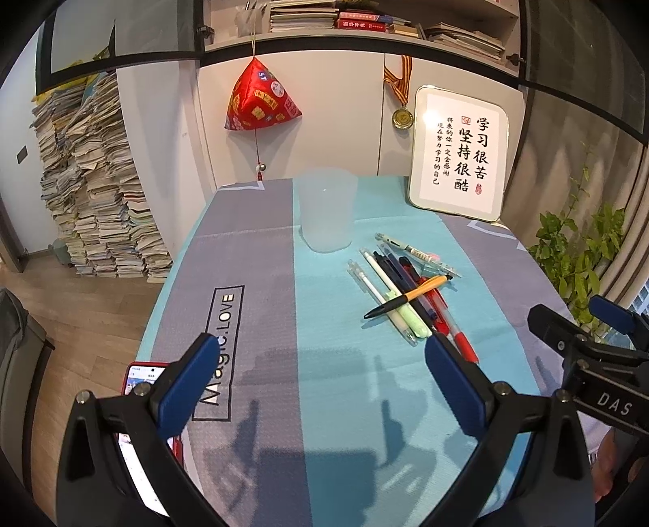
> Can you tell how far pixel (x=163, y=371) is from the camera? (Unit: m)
0.072 m
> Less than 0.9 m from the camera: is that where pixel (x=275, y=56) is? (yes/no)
Yes
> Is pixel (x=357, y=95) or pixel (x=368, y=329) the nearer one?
Pixel (x=368, y=329)
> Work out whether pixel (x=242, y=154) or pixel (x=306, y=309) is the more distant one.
Pixel (x=242, y=154)
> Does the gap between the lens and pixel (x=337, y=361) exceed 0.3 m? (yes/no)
No
